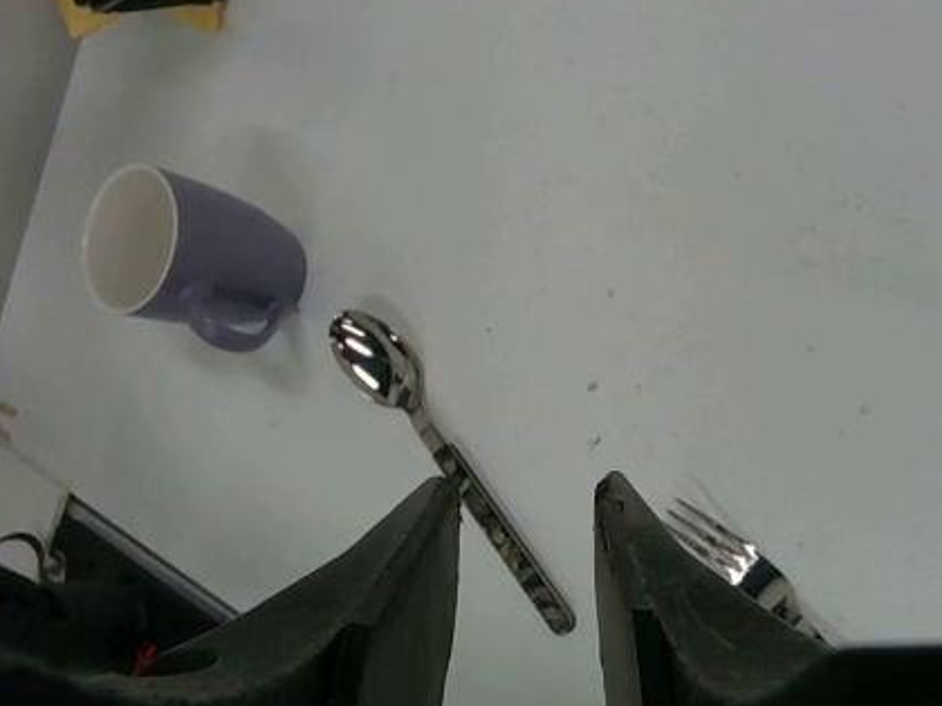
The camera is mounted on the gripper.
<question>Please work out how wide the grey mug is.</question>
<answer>Approximately 7.7 centimetres.</answer>
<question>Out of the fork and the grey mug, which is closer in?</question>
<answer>I'd say the fork.</answer>
